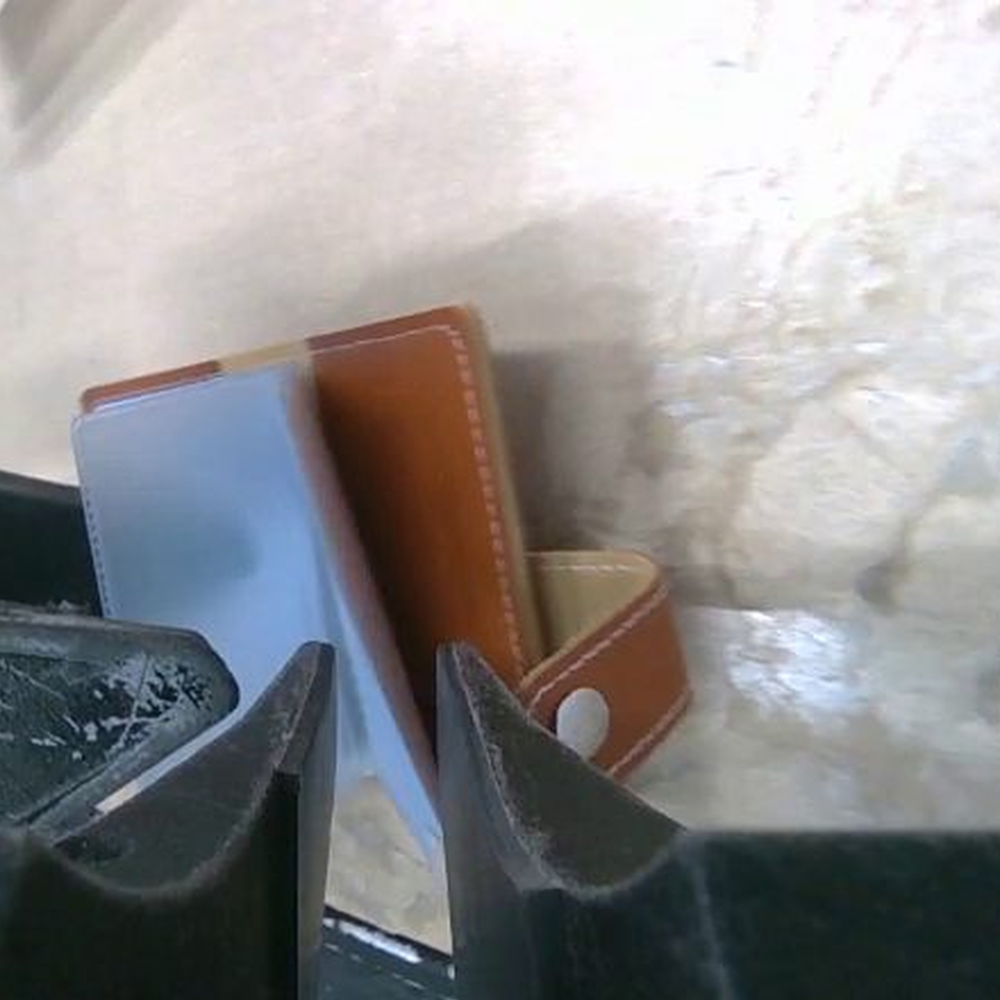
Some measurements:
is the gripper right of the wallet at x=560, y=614 No.
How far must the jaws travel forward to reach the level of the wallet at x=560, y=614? 14 millimetres forward.
